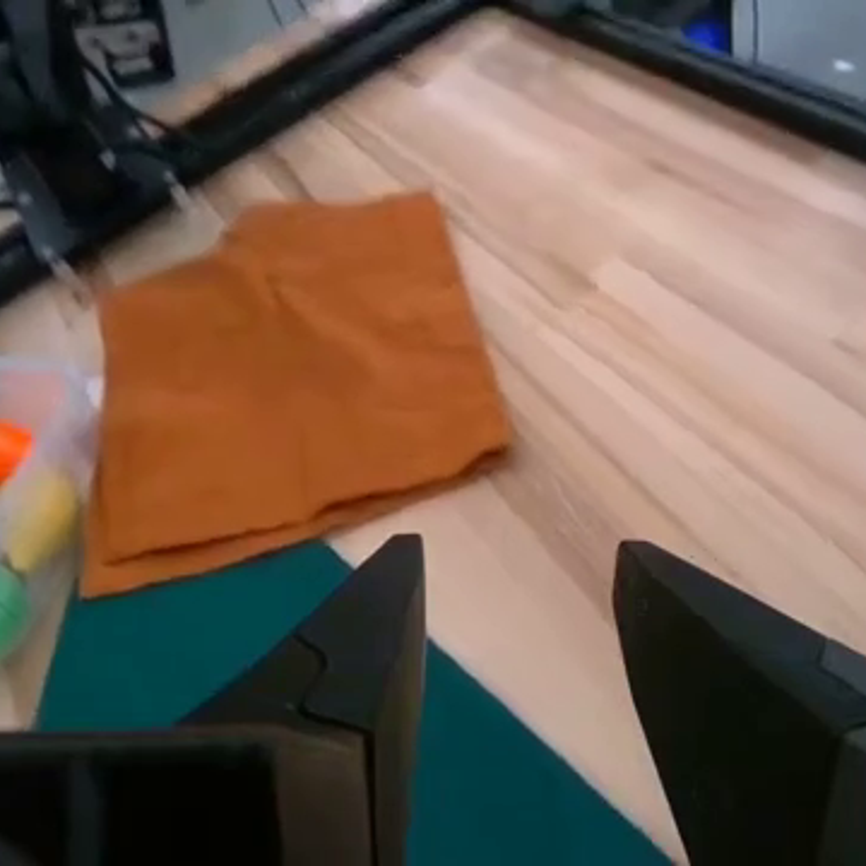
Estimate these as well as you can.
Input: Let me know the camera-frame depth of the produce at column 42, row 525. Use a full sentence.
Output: The produce at column 42, row 525 sits 40 cm from the camera.
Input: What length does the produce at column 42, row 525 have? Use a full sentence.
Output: Taking its longest dimension, the produce at column 42, row 525 measures about 5 cm.
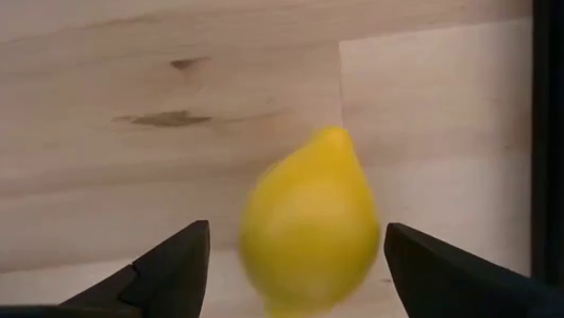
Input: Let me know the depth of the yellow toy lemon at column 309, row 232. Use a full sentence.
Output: The yellow toy lemon at column 309, row 232 sits 8 cm from the camera.
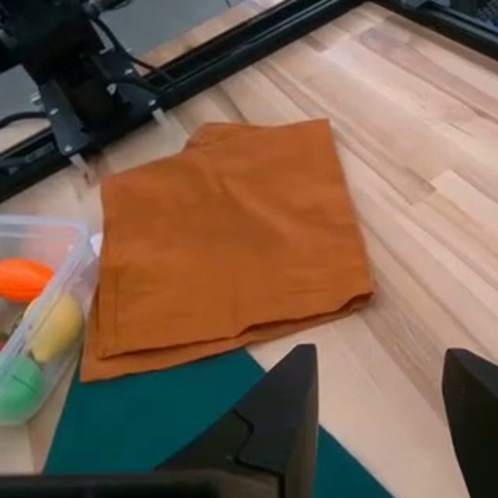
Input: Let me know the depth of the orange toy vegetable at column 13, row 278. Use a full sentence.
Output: The orange toy vegetable at column 13, row 278 sits 44 cm from the camera.
